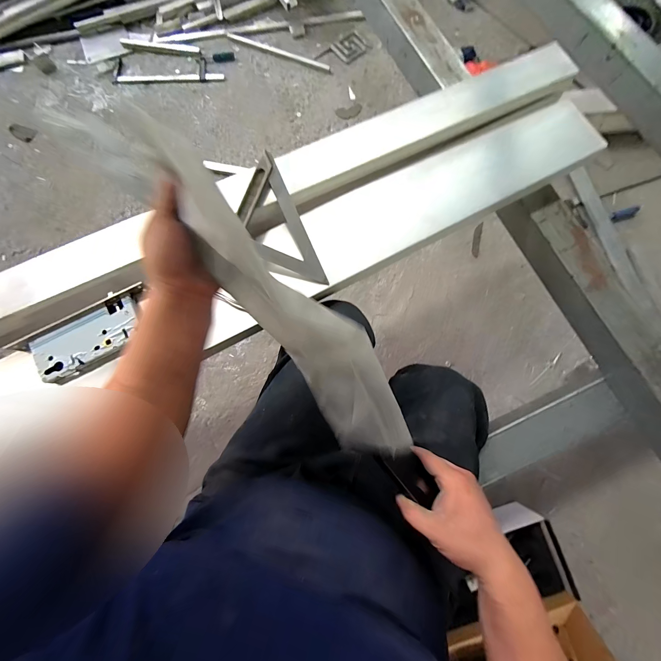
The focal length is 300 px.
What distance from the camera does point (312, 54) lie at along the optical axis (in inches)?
51.12

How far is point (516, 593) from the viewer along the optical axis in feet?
0.961

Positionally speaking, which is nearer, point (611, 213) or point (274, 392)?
point (274, 392)

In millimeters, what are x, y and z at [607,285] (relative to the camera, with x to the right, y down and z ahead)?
(553, -89, 601)

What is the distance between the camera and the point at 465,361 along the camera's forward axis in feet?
3.199

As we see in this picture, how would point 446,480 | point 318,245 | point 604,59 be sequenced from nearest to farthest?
point 446,480, point 318,245, point 604,59

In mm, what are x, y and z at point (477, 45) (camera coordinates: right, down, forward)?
(637, -1236, 1308)

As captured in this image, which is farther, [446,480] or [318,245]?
[318,245]

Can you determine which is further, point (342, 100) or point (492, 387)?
point (342, 100)

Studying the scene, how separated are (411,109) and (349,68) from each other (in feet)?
3.183

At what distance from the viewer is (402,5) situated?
0.740 metres

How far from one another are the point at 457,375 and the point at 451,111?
19.87 inches

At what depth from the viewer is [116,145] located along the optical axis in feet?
1.038

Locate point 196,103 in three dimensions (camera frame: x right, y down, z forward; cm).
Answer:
(-54.3, -92.1, 122.1)

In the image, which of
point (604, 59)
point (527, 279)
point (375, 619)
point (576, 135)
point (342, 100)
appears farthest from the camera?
point (342, 100)

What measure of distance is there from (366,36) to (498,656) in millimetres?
1895

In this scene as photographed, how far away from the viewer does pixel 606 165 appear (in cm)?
114.1

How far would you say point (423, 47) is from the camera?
0.726 metres

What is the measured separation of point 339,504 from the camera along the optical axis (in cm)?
37.4

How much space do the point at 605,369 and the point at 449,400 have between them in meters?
0.357

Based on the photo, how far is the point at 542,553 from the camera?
75.9 cm

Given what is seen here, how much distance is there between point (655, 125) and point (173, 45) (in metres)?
1.747

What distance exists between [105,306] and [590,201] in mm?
1526
